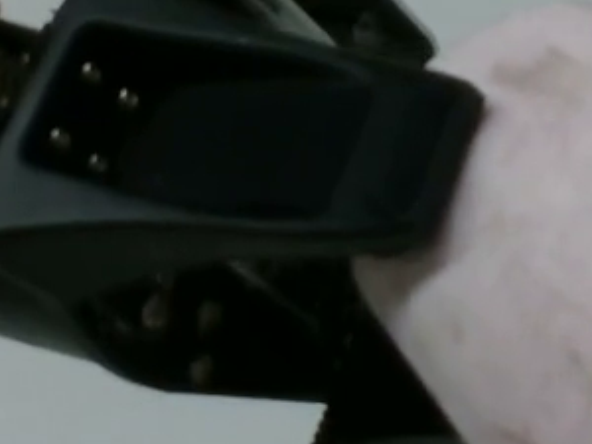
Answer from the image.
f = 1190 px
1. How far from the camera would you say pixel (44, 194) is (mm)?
178 millimeters
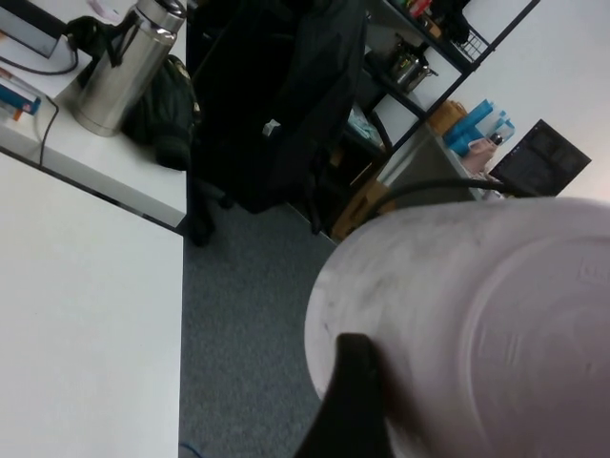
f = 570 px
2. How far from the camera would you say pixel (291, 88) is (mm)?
1486 millimeters
